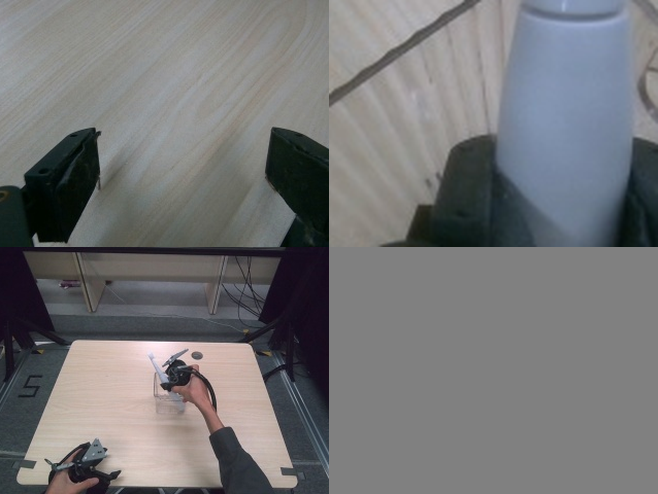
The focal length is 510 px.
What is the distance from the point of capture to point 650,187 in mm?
82

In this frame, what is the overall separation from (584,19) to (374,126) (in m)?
0.15

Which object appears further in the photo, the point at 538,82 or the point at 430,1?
the point at 430,1

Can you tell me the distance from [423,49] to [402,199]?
66 millimetres

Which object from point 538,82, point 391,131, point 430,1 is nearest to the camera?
point 538,82

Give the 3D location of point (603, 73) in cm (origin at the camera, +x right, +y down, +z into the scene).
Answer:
(1.7, -0.8, 8.0)

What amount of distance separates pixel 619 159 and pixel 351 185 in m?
0.14

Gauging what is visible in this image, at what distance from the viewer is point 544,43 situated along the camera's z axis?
0.08 m

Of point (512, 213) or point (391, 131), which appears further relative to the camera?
point (391, 131)

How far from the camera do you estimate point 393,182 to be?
7.84 inches

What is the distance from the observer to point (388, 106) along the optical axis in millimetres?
212

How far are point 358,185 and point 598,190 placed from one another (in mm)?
135

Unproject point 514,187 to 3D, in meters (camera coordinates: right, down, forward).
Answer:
(0.004, 0.011, 0.087)

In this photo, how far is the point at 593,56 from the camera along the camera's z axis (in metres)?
0.08

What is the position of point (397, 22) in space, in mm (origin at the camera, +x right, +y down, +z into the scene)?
(-42, -45, 227)

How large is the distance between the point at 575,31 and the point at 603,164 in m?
0.02

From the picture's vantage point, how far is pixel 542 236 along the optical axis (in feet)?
0.28

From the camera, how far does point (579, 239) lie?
86mm

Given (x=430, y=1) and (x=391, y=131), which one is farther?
(x=430, y=1)

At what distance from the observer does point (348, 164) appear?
7.97 inches

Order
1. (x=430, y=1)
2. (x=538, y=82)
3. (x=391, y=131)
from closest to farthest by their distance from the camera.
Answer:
1. (x=538, y=82)
2. (x=391, y=131)
3. (x=430, y=1)

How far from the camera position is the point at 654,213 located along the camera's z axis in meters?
0.08
